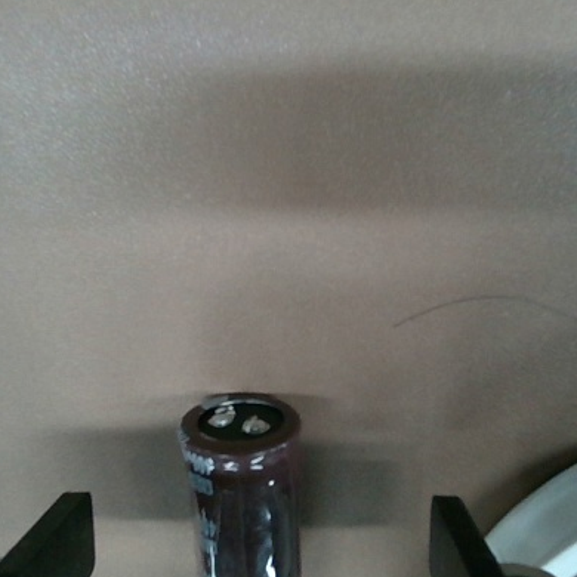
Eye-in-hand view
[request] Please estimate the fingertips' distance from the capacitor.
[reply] 3 cm, roughly.
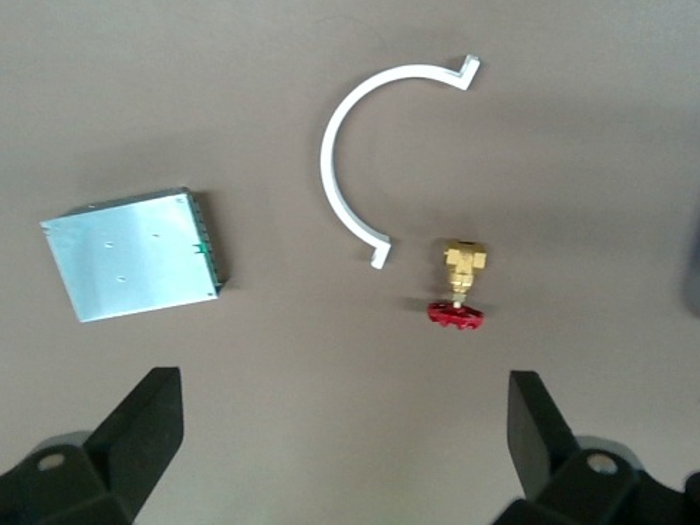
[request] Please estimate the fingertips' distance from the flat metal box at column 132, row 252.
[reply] 37 cm, roughly.
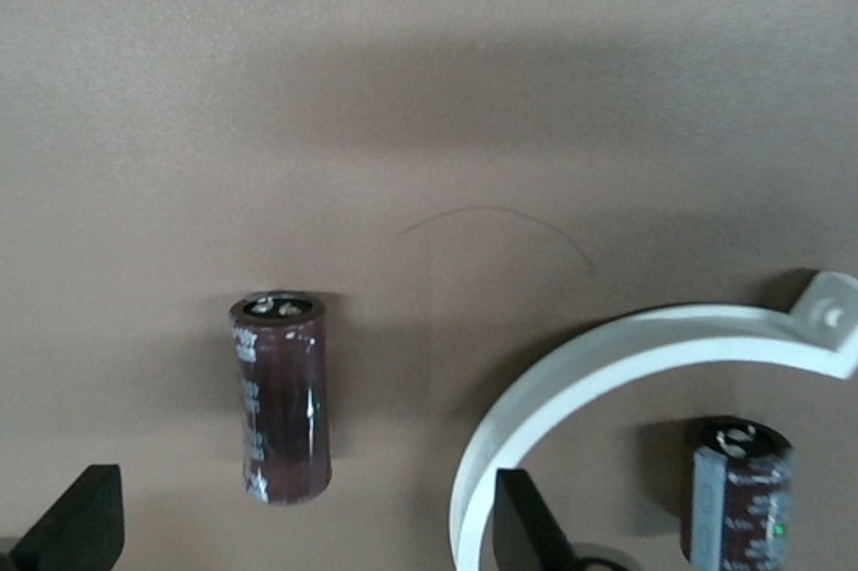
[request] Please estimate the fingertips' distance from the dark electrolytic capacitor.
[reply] 3 cm, roughly.
